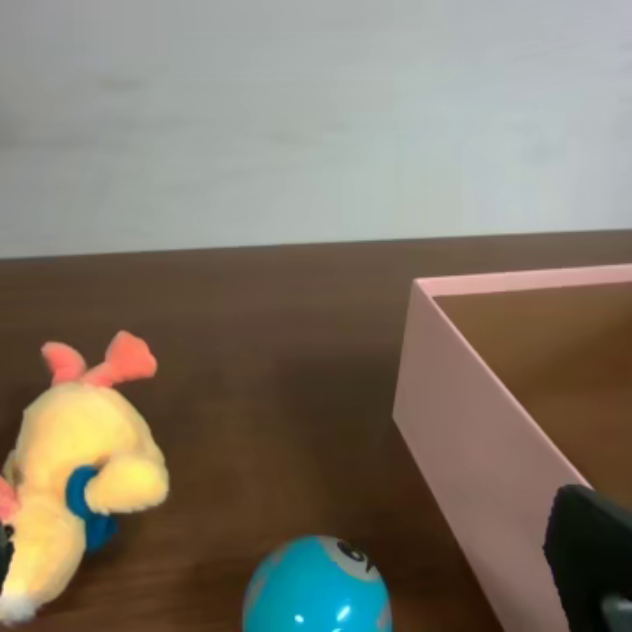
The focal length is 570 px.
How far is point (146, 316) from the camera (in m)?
0.496
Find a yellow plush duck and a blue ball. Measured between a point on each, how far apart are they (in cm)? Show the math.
Yellow plush duck: at (83, 467), depth ~ 26.7 cm
Blue ball: at (318, 588), depth ~ 20.7 cm
Difference across the image ~ 11.1 cm
Depth difference = 26.7 - 20.7 = 6.0 cm
Total distance = sqrt(difference across the image**2 + depth difference**2) = sqrt(11.1**2 + 6.0**2) = 12.6 cm
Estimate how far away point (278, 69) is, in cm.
55.5
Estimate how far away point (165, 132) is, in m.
0.566
